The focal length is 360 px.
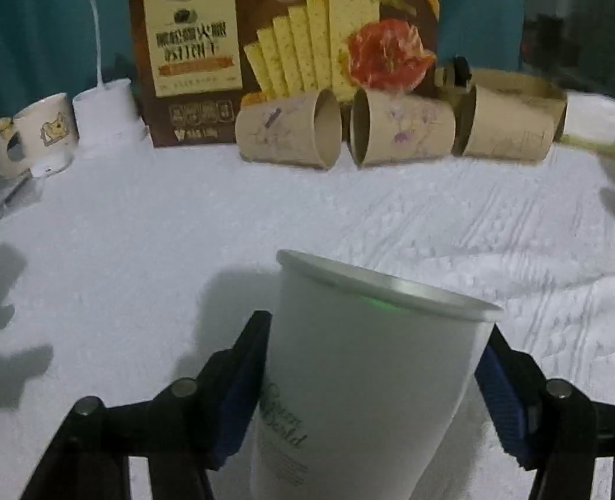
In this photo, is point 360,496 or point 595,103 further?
point 595,103

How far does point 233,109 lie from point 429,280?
27.9 centimetres

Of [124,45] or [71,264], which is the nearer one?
[71,264]

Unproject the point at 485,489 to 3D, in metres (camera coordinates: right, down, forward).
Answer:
(0.068, 0.104, 0.113)

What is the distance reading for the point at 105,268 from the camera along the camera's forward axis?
0.247m

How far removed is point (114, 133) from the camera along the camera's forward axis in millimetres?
437

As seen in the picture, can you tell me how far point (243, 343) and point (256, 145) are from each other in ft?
0.839

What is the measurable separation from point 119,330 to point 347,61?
0.303m

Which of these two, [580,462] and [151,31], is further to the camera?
[151,31]

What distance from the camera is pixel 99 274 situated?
242 mm

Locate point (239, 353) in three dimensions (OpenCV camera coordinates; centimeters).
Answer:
(-1.9, 2.8, 9.4)

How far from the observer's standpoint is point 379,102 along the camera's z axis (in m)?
0.279

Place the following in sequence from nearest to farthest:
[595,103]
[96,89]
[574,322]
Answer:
[574,322] → [595,103] → [96,89]

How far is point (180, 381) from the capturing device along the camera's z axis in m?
0.083

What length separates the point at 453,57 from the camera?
382 millimetres

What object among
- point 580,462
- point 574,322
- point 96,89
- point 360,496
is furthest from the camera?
point 96,89

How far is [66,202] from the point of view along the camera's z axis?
0.331 metres

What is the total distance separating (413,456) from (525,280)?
0.165 m

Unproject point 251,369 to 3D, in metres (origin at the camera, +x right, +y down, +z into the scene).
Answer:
(-0.016, 0.033, 0.095)

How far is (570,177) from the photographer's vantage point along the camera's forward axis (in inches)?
11.05

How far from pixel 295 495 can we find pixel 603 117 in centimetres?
45.0

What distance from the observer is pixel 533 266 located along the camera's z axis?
20.4 centimetres

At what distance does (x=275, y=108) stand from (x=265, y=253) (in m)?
0.140
